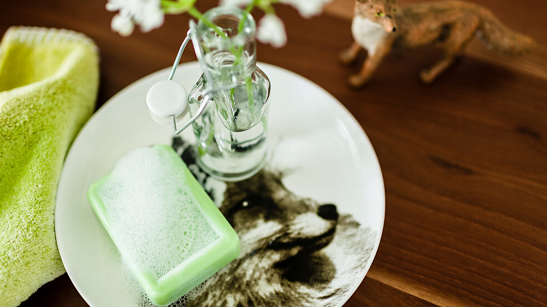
Question: Give an estimate of the distance between the glass bottle at (234, 104) and the metal wire clasp at (206, 74).
Answer: approximately 4.1 centimeters

Question: need width of the metal wire clasp at (206, 74)
Answer: approximately 3.4 centimeters

Question: What's the actual width across the white ceramic stopper at (166, 100)?
Answer: approximately 2.2 centimeters

